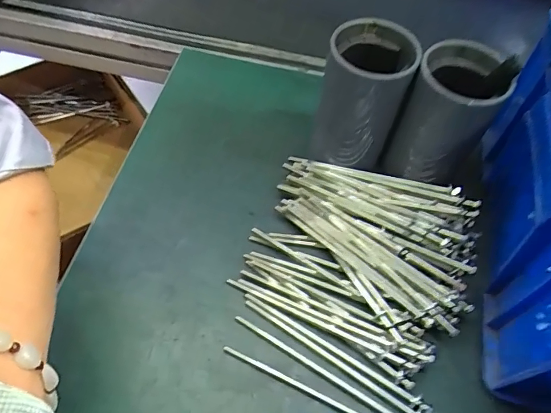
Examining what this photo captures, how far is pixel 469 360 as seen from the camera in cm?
35.2

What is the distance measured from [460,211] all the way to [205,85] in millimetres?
301

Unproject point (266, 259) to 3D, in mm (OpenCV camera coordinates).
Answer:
(-8, 46, 386)

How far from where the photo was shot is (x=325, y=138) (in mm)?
442

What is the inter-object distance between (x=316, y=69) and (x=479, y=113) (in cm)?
24.9

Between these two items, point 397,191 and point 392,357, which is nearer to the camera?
point 392,357

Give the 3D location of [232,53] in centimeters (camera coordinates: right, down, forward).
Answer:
(-5.5, -19.6, 56.4)

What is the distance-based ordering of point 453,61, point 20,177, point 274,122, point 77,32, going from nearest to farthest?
1. point 20,177
2. point 453,61
3. point 274,122
4. point 77,32

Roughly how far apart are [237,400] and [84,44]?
491 millimetres

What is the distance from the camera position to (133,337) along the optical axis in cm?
34.4

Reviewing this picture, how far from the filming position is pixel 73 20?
57.3 cm

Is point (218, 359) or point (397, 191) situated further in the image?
point (397, 191)

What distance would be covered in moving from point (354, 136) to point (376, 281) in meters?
0.144

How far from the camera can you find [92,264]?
37.4 cm

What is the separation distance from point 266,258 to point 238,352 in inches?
3.29

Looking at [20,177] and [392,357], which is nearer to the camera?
[20,177]

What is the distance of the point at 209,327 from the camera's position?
0.354 m

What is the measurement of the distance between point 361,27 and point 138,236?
0.268m

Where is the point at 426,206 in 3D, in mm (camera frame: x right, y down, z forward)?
(141, 0, 409)

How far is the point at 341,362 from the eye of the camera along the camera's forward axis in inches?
13.61

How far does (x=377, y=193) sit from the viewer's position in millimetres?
419

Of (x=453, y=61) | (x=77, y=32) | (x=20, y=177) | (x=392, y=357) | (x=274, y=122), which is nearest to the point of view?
(x=20, y=177)

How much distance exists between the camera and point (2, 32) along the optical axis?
1.931 ft
